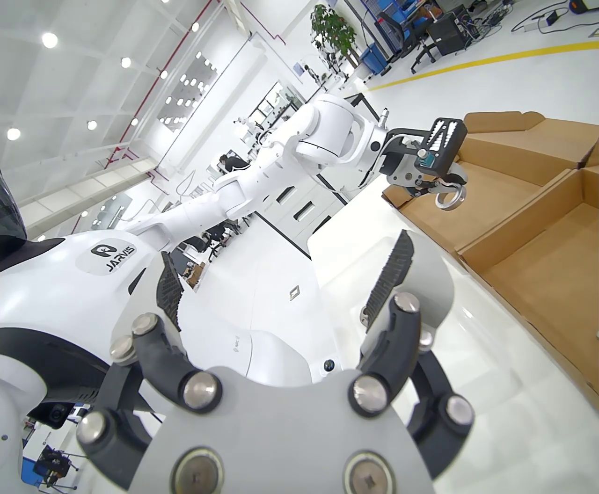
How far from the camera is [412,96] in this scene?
111.93 inches

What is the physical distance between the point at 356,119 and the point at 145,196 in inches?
267.41

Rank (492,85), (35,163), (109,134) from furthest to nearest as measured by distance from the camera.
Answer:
(109,134)
(35,163)
(492,85)

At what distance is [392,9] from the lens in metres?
3.419

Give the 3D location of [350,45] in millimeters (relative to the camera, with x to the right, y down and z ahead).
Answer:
(1260, -3747, 4060)

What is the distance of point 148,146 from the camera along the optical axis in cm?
587.4

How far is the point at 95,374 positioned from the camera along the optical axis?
301 millimetres

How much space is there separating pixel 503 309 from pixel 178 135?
6776mm

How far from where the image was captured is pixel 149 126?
5683 millimetres

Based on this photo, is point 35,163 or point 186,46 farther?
point 186,46

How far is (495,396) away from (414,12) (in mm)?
5123

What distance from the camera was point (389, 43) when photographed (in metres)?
3.629

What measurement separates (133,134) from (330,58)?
4.992m

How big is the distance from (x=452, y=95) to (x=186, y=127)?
5620 millimetres

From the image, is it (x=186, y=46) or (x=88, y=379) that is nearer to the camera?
(x=88, y=379)

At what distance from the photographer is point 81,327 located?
285 mm

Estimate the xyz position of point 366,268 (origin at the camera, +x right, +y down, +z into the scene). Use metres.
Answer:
(0.212, 0.074, 0.587)

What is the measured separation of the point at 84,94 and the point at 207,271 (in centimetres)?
397.0

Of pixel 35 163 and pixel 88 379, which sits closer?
pixel 88 379

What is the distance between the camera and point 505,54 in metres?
1.782

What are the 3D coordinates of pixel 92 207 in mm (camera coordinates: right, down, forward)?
(-4385, -757, 5048)

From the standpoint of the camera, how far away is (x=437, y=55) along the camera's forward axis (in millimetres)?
3032

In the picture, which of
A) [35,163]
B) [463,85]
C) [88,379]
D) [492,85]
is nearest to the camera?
[88,379]
